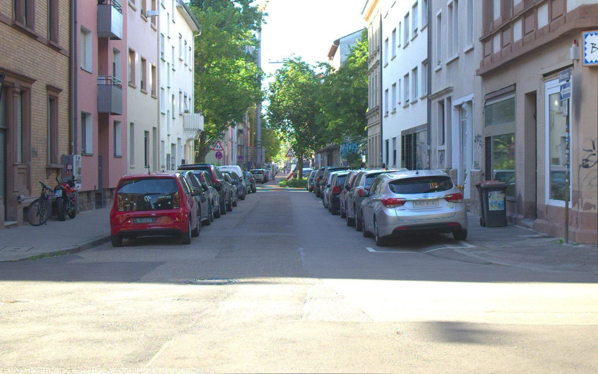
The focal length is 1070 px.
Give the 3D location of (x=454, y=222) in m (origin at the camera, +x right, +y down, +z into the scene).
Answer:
(3.04, 0.75, 20.56)

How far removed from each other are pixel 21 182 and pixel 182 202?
232 inches

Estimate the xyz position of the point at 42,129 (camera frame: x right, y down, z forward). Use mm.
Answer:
(-6548, -1374, 27441)

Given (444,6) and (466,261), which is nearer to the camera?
(466,261)

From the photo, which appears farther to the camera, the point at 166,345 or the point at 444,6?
the point at 444,6

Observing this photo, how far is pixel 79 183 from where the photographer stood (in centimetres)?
2990

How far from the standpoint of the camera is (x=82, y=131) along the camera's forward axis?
107 ft

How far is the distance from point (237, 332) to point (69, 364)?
1.91 m

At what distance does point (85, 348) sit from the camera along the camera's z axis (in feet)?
29.4

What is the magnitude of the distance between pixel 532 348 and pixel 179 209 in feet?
44.0

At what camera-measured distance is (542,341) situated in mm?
9351

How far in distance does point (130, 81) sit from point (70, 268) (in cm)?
2617

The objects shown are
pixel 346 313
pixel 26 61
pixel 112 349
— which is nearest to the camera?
pixel 112 349

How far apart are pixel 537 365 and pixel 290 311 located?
3.44m

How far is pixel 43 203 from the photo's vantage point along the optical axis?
26307 mm

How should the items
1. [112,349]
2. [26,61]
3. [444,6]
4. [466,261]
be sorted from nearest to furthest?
[112,349] → [466,261] → [26,61] → [444,6]

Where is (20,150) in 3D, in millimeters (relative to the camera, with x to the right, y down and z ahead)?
(-6617, -773, 25555)

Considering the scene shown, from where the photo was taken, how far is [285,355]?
854 centimetres

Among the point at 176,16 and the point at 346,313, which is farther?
the point at 176,16

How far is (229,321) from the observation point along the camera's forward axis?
34.3 feet

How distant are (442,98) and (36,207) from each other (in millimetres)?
17738

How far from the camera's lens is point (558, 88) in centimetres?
2208

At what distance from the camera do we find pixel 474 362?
8.33 meters
